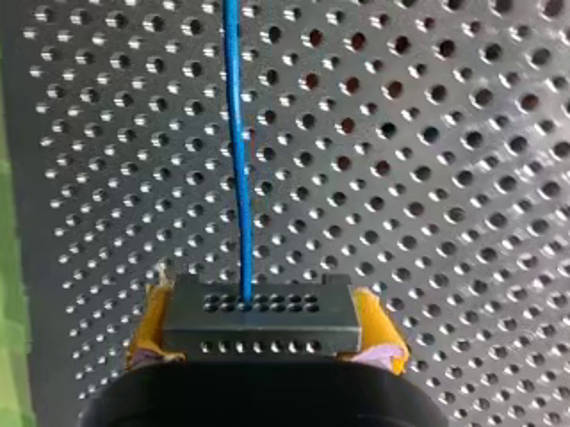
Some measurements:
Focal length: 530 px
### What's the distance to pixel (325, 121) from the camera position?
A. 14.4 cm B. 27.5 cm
B.

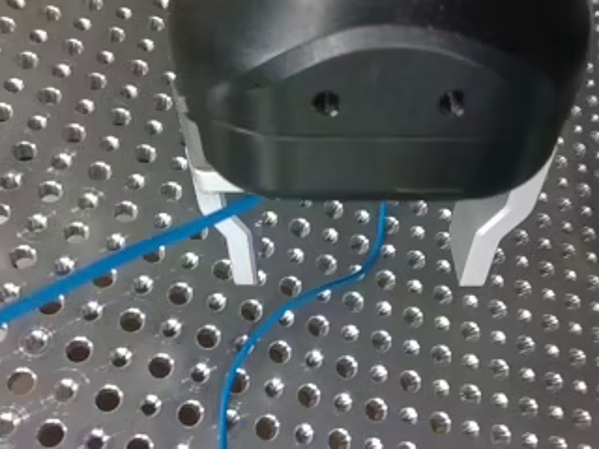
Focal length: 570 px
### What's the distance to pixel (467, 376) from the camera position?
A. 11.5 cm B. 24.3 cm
B.

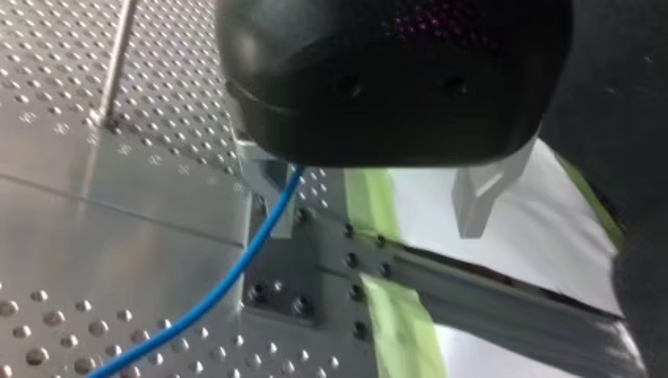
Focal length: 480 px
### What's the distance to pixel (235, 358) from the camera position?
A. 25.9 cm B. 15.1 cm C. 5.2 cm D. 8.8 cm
A.

